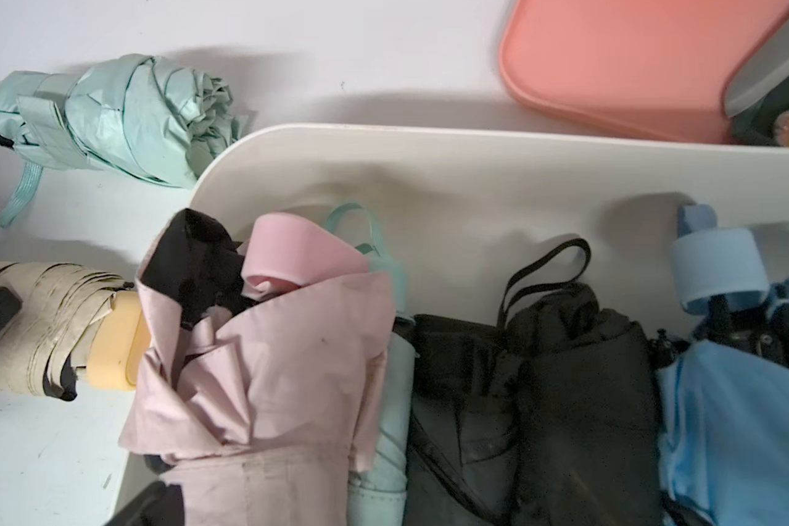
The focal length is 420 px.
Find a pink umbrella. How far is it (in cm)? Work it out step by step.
Pixel: (272, 386)
Endpoints: (127, 419), (376, 437)
Size in pixels = sqrt((376 - 127)**2 + (437 - 419)**2) = 250 px
Real size ~ 8.4 cm
Distance = focal length * real size / size in pixels = 420 * 8.4 / 250 = 14.1 cm
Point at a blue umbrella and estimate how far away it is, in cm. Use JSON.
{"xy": [764, 444], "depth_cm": 14.7}
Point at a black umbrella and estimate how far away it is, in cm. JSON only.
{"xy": [541, 412], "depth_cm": 16.7}
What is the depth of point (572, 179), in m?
0.197
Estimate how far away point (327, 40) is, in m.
0.300
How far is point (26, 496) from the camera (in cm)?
25.2
